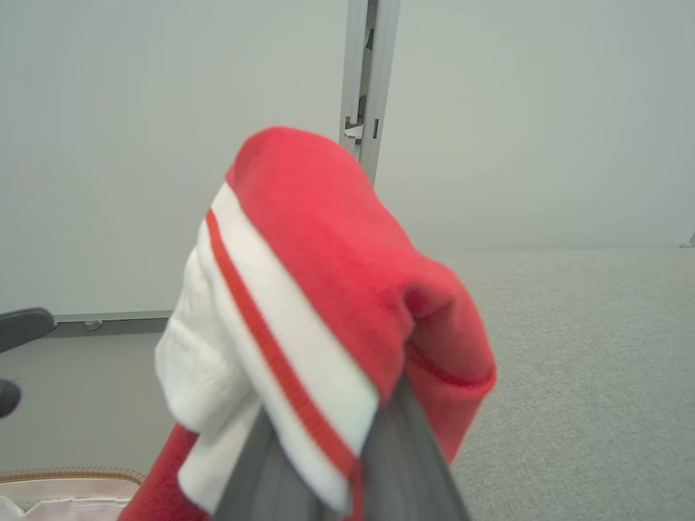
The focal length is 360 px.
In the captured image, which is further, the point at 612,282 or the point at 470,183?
the point at 470,183

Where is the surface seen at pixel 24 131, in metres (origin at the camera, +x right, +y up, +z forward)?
(-0.535, 0.215, 0.541)

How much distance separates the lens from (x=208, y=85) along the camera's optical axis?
22.54 inches

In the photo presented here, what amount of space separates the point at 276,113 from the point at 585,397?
58.9 centimetres

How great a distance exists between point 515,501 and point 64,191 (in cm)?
77.4

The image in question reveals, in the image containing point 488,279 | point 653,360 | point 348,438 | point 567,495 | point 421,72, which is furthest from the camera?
point 421,72

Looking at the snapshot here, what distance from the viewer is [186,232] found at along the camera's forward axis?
689 mm

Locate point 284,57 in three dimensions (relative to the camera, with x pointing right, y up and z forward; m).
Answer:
(-0.104, 0.338, 0.580)

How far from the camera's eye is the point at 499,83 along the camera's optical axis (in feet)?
2.230

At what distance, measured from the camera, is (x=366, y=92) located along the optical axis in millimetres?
651

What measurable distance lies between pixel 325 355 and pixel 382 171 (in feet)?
2.260

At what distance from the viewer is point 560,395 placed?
0.300 m

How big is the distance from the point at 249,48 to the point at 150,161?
0.854 ft

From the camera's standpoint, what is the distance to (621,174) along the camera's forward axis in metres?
0.841

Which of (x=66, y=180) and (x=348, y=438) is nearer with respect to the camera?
(x=348, y=438)

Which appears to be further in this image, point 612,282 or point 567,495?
point 612,282

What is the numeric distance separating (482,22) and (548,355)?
0.577 m

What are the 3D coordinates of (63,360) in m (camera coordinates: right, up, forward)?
(-0.606, -0.215, 0.709)

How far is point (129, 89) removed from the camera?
1.797ft

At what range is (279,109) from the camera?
0.618 m

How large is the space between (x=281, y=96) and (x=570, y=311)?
53.9 centimetres

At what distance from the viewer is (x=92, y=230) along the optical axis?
2.123 ft

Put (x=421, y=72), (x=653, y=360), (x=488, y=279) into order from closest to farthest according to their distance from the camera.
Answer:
(x=653, y=360)
(x=488, y=279)
(x=421, y=72)
